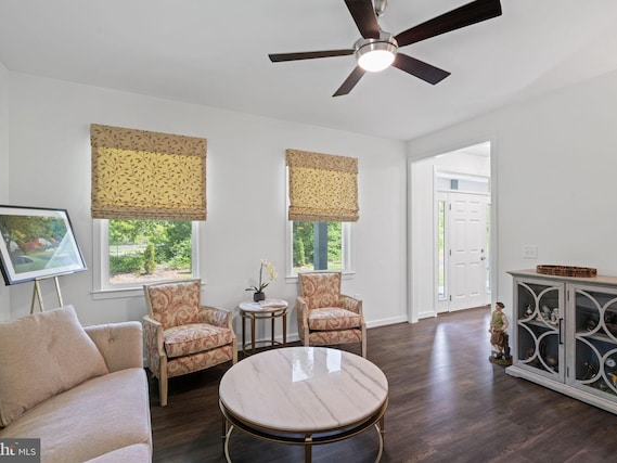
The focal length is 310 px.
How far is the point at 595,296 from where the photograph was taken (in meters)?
2.44

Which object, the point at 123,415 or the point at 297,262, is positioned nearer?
the point at 123,415

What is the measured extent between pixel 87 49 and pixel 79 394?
2.40 m

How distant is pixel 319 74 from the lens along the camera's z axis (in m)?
2.73

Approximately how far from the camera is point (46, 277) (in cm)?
238

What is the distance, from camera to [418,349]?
3.62 meters

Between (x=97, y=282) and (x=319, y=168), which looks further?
(x=319, y=168)

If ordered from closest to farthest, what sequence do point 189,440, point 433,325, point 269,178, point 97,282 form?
point 189,440
point 97,282
point 269,178
point 433,325

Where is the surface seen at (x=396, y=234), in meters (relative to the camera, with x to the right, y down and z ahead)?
(1.33, 0.05, 4.71)

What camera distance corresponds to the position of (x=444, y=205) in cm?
534

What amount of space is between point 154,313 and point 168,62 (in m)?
2.19

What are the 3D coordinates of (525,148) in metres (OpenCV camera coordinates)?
(2.28, -0.88, 3.26)

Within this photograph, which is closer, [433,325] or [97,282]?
[97,282]

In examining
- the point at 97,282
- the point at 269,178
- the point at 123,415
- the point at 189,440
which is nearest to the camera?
the point at 123,415

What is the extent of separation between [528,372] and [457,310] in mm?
2617

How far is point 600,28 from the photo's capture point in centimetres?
210

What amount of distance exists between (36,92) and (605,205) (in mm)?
5093

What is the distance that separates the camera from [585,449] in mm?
1922

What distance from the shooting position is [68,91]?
2917 mm

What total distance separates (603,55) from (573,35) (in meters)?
0.51

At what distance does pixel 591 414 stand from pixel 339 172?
3333 mm

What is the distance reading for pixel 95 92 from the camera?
119 inches

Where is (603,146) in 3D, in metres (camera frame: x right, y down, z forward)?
(2.58, -0.74, 2.71)
